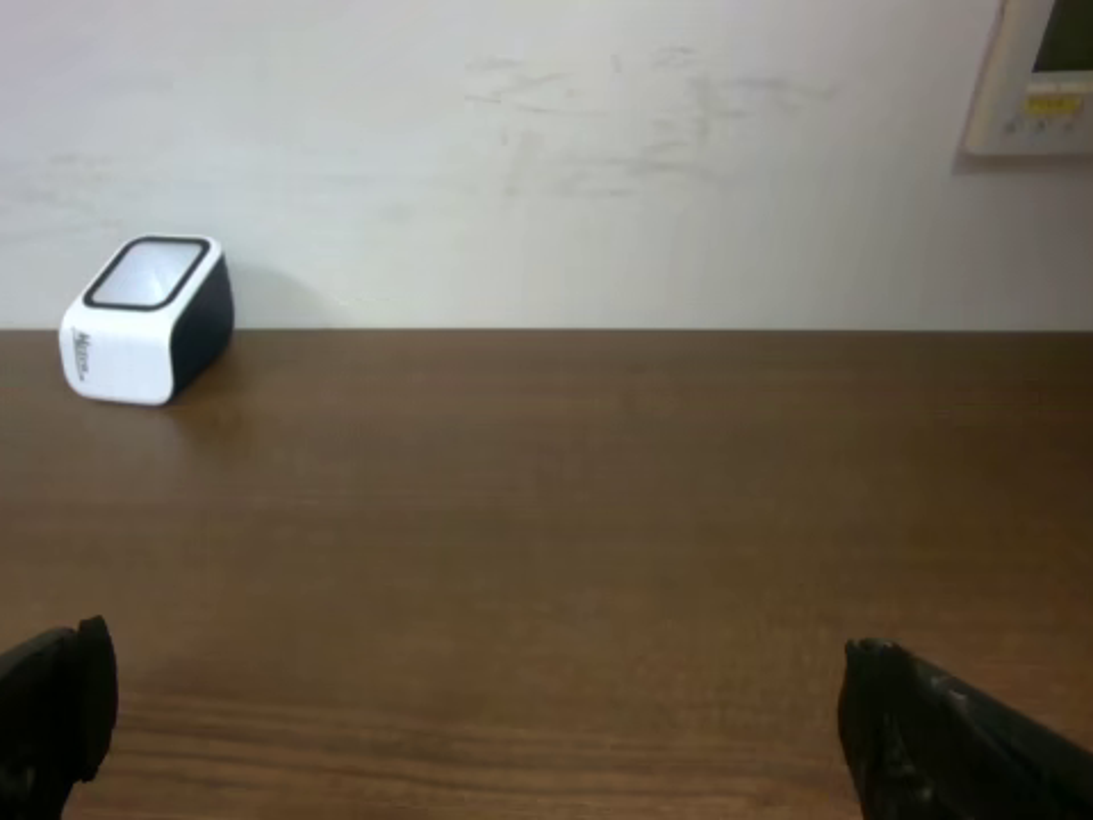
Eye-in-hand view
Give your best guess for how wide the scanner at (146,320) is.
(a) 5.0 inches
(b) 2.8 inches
a
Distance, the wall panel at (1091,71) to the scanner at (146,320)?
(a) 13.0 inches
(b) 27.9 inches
b
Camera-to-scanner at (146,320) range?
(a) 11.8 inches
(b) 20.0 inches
b
